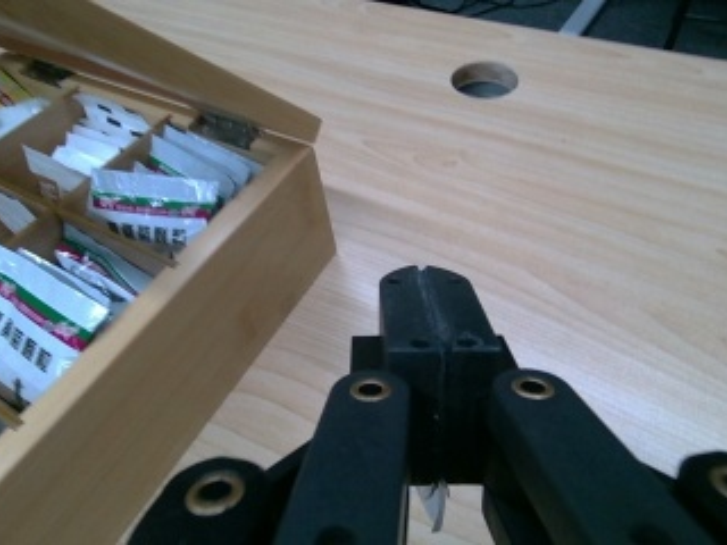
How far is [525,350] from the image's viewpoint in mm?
231

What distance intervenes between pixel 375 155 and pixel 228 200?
0.478ft

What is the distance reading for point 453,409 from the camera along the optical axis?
80mm

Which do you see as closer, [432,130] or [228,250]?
[228,250]

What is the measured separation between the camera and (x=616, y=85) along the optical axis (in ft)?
1.141

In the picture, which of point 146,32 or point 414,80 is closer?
point 146,32

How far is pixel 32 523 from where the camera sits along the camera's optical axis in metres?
0.159

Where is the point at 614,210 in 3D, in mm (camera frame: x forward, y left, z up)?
(278, -144, 36)

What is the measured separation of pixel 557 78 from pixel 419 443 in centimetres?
35.5

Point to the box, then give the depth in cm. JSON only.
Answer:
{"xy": [171, 341], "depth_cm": 18.6}

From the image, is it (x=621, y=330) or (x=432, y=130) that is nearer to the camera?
(x=621, y=330)

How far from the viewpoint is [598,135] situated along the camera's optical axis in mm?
318

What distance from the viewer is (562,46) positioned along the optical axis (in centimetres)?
38.5

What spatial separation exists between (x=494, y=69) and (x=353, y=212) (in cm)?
18.0

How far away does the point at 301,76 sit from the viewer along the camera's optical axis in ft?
1.294

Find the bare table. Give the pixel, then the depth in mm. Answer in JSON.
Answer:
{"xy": [634, 205], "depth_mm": 278}

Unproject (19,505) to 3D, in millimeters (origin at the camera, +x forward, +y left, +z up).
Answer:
(152, 104, -70)

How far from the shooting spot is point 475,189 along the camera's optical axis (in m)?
0.299

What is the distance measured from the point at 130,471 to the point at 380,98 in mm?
288
